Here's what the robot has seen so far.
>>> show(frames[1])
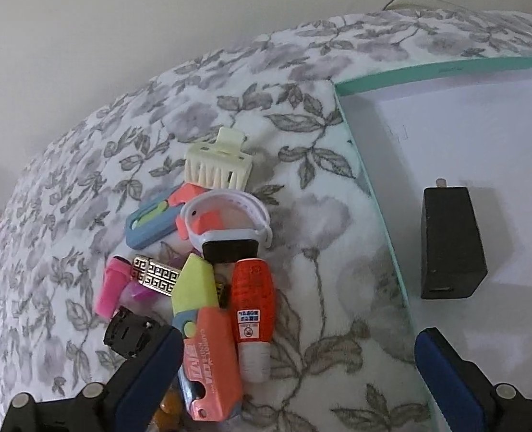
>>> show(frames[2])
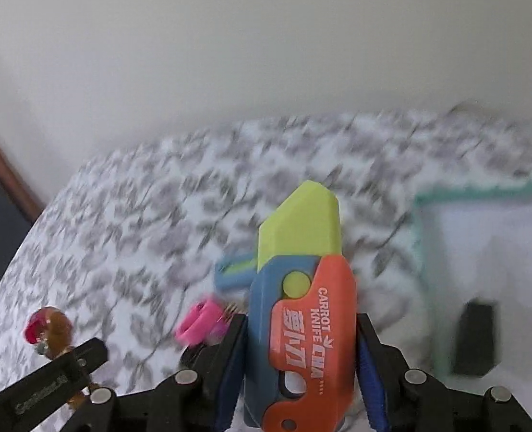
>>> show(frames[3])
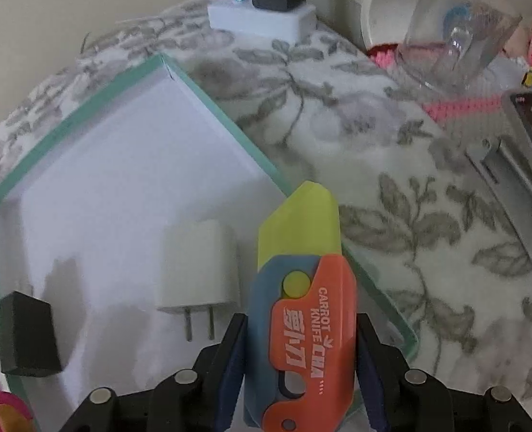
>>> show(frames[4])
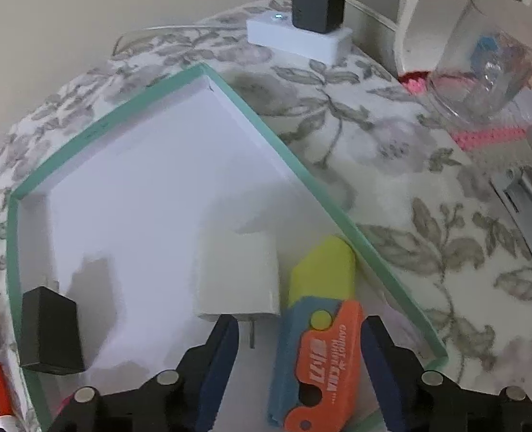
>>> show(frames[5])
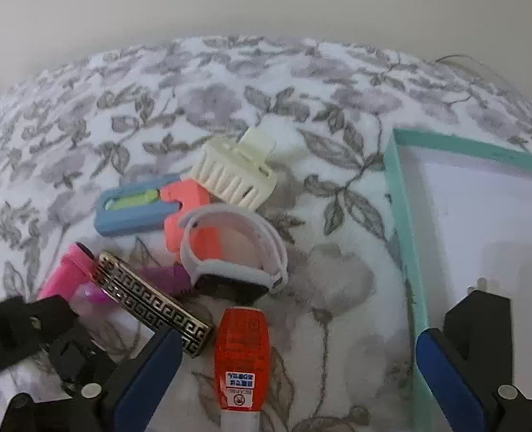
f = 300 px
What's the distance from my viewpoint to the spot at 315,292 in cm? 16.4 centimetres.
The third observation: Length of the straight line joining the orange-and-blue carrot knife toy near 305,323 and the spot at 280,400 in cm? 3.0 centimetres
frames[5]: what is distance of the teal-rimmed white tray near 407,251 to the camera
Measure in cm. Close to 15.4 centimetres.
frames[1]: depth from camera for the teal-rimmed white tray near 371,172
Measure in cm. That's 20.3 centimetres.
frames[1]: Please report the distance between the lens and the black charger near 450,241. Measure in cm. The camera is 12.0 centimetres from the black charger near 450,241.
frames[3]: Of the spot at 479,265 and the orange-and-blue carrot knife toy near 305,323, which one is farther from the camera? The spot at 479,265 lies farther out.
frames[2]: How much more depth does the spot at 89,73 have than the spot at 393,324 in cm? Depth difference is 37.1 centimetres.
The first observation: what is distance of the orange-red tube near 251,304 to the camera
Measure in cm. It's roughly 16.9 centimetres from the lens.
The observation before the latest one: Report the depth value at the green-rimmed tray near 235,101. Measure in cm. Maybe 21.6 centimetres.
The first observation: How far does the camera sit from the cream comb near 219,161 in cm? Approximately 21.9 centimetres.
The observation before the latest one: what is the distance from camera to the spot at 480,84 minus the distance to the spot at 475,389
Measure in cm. Around 5.3 centimetres, I think.
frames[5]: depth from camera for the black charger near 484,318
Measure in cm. That's 10.5 centimetres.
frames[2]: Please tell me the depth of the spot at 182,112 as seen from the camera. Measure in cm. It's 62.4 centimetres away.
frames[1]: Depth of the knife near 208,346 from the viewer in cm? Somewhere near 15.6 centimetres.
